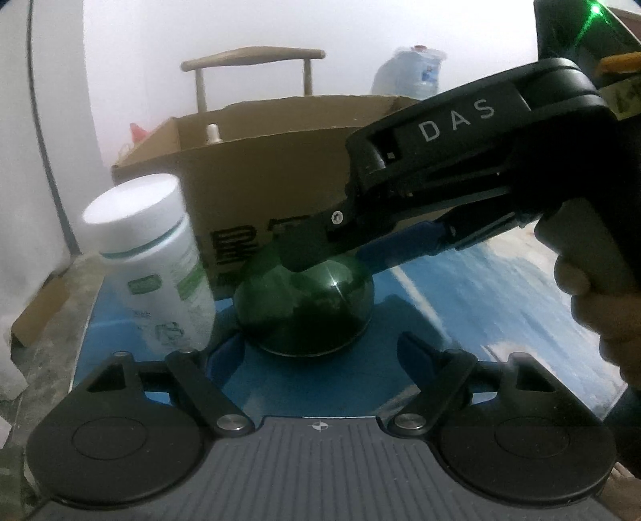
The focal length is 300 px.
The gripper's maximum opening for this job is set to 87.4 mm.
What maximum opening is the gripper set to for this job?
The gripper's maximum opening is set to 87.4 mm.

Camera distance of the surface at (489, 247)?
about 258 mm

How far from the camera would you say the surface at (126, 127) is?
about 1023 mm

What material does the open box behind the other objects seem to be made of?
It seems to be made of brown cardboard.

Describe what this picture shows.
A black gripper reaches over a blue surface holding a shiny dark green rounded object and a white lidded bottle, with an open cardboard box and a wooden chair back behind them.

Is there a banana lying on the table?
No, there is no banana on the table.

